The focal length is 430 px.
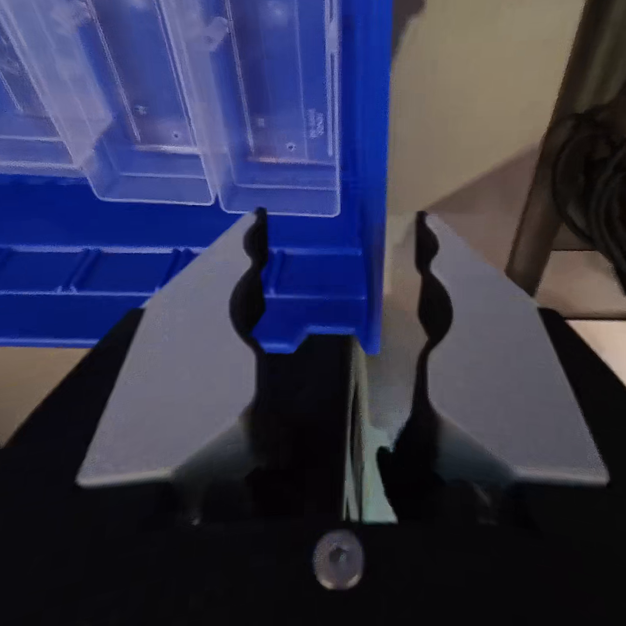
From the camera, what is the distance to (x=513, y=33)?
0.162m

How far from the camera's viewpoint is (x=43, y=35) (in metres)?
0.176

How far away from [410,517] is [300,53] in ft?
0.789

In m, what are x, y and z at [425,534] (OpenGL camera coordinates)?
(0.014, -0.026, -0.055)

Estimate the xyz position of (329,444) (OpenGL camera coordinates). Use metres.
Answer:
(0.010, -0.067, -0.243)

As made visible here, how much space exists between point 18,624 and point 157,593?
1.6 centimetres

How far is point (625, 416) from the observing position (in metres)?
0.069

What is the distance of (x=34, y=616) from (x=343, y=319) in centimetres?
14.4

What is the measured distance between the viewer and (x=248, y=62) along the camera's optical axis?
18.5 centimetres

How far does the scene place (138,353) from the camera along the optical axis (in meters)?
0.086

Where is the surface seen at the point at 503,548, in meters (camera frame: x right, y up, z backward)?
(0.022, -0.027, -0.053)

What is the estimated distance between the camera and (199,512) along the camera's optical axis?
73 mm

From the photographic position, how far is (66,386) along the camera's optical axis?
82 mm

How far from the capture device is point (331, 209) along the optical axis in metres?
0.198

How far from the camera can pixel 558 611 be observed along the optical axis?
48mm
